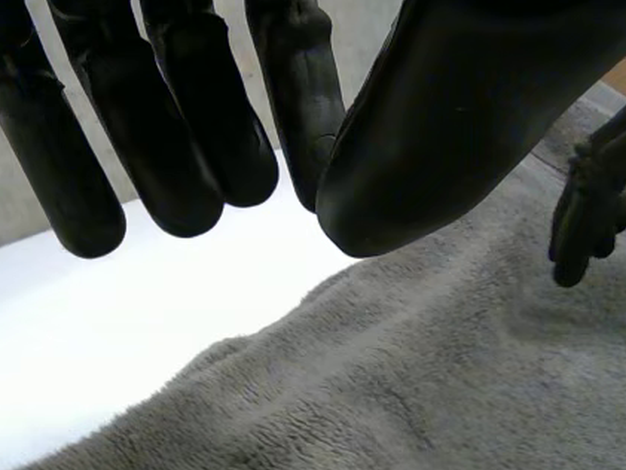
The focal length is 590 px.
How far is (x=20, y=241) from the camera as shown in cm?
58.1

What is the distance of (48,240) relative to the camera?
22.68 inches

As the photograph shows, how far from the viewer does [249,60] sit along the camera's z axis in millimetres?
783

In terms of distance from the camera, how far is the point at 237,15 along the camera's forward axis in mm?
757

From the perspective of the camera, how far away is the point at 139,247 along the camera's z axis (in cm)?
53.2

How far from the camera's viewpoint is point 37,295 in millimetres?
449

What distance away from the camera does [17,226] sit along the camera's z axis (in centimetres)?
58.6

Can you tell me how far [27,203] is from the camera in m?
0.591
